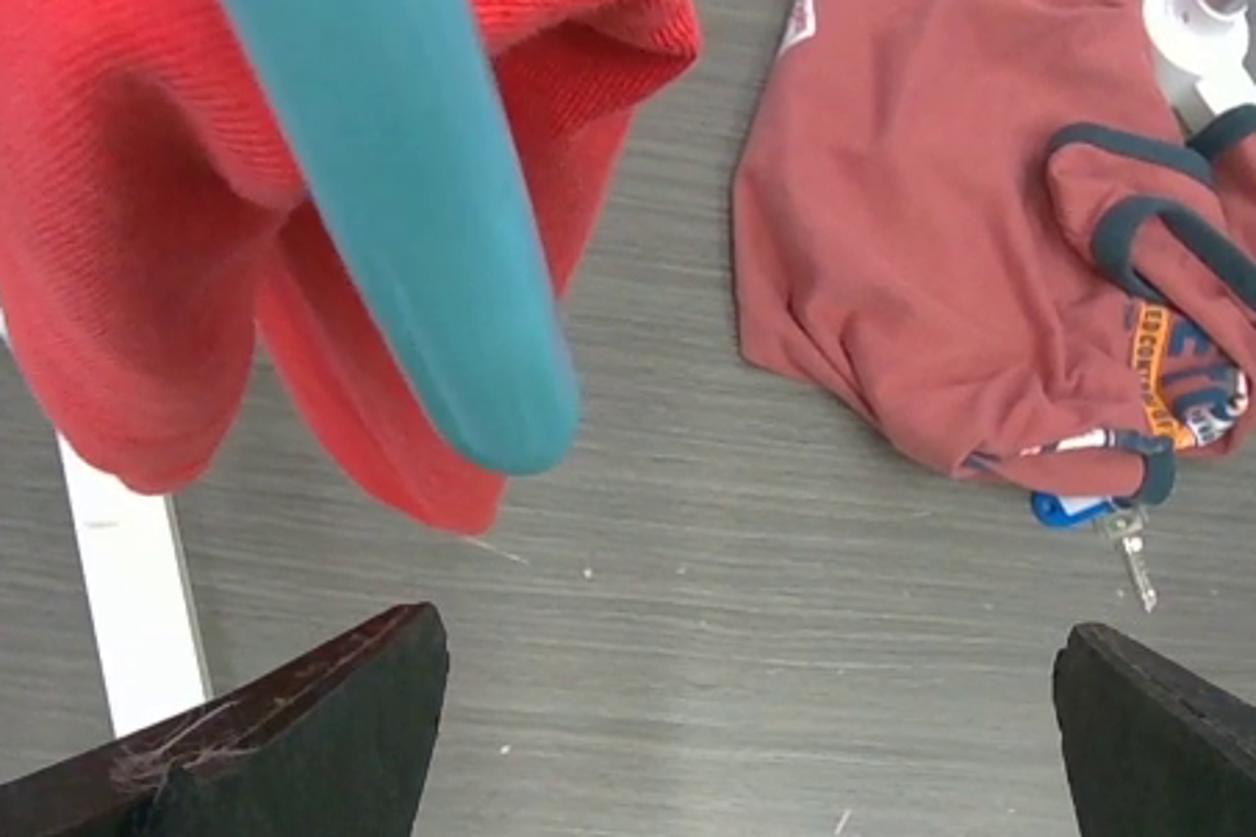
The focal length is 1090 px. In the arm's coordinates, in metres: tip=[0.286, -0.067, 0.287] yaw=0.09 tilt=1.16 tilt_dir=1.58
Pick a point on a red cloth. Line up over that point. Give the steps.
Red cloth: at (70, 98)
Spot straight below the gripper: (619, 746)
Offset right in the image ~ -0.056 m
Offset up in the image ~ 0.017 m
Image right, in the arm's axes = (cos(yaw), sin(yaw)) = (cos(0.09), sin(0.09)) = (0.996, 0.090)
Image up, in the arm's axes = (-sin(yaw), cos(yaw)) = (-0.090, 0.996)
Move = offset right * image right + offset up * image up = -0.056 * (0.996, 0.090) + 0.017 * (-0.090, 0.996) = (-0.057, 0.012) m
Target = tip + move = (0.286, -0.067) + (-0.057, 0.012) = (0.229, -0.055) m
Distance to move = sqrt((-0.057)**2 + 0.012**2) = 0.058 m
Lined up before moving (within 0.02 m)? 0.058 >= 0.02, so no
